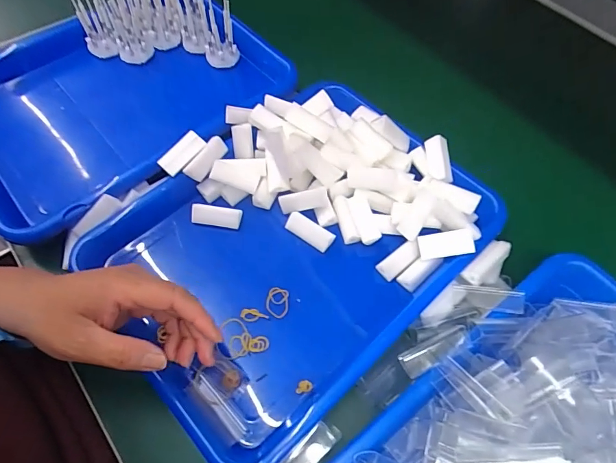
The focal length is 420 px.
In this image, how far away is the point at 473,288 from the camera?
0.362 meters

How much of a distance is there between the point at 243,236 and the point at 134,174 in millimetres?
120

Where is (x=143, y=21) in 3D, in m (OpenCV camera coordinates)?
(-0.190, -0.243, 0.490)

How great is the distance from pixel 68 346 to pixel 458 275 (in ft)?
0.971

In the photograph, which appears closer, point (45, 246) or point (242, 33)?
point (45, 246)

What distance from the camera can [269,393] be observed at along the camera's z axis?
0.333 m

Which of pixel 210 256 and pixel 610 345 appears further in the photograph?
pixel 210 256

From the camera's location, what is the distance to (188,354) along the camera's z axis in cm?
31.4

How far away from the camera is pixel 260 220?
41.0 centimetres

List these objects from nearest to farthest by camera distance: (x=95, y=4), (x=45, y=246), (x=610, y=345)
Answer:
1. (x=610, y=345)
2. (x=45, y=246)
3. (x=95, y=4)

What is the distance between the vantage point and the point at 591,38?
614mm

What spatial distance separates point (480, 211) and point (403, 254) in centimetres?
8.6

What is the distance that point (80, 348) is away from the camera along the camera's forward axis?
10.23 inches

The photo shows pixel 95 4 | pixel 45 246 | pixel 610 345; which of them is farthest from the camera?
pixel 95 4

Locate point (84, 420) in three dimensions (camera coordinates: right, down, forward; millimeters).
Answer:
(-166, 140, 315)

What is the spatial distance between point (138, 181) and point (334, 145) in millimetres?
192

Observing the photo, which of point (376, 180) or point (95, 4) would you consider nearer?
point (376, 180)

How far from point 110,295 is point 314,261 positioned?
0.183 m

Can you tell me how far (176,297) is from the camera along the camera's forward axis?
0.887ft

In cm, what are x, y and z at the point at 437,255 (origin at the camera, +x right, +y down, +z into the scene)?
(11.5, 2.1, 37.4)

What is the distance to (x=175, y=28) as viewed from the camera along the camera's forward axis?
498 mm

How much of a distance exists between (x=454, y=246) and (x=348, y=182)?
113 millimetres

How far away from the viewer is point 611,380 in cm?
30.8
